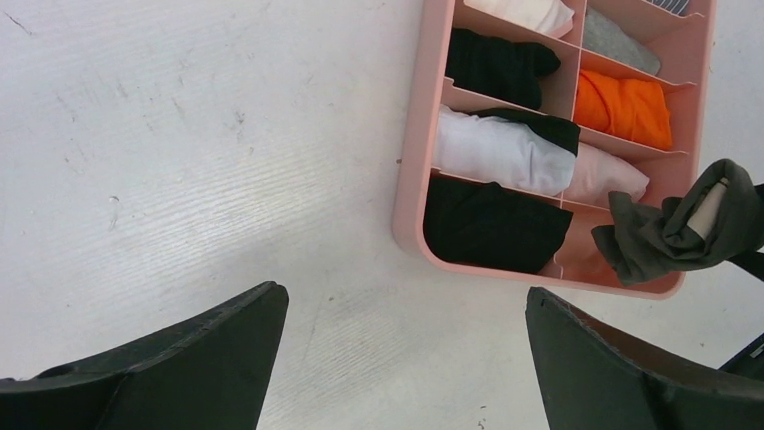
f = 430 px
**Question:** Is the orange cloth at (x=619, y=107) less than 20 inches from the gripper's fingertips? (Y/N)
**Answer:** Y

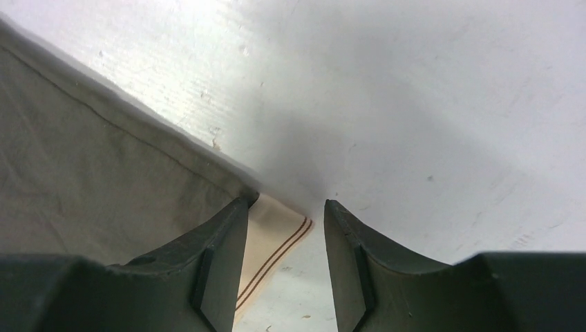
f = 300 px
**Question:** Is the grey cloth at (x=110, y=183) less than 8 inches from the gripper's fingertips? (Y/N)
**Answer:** Y

